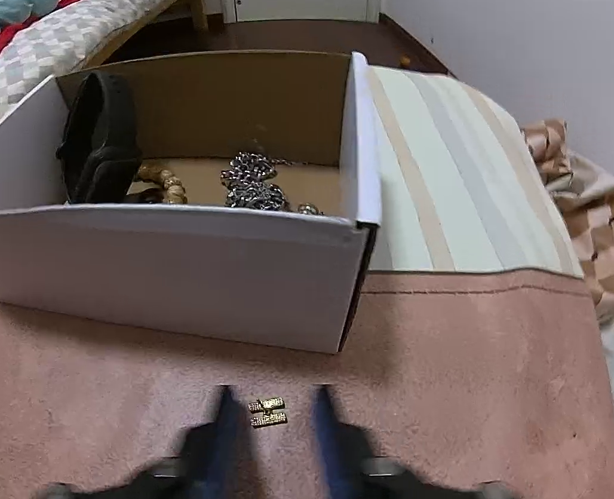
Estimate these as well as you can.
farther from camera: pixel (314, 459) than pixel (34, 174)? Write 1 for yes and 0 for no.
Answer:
0
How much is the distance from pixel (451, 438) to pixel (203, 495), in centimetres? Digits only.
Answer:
9.7
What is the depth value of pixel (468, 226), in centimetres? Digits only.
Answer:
18.7
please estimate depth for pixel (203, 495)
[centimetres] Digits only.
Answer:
5.9
